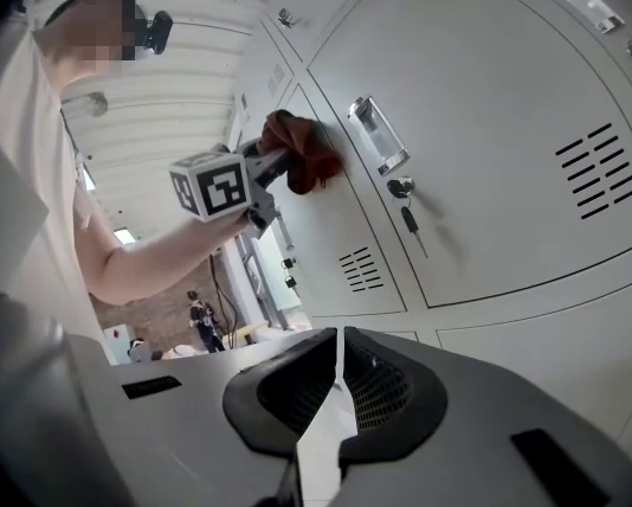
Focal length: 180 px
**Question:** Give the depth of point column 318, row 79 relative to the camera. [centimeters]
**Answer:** About 21.3 centimeters.

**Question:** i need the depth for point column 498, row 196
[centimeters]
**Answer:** About 10.0 centimeters.

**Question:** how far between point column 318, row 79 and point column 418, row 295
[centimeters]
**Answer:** About 34.8 centimeters.

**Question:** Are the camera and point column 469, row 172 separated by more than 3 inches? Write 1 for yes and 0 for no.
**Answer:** 1

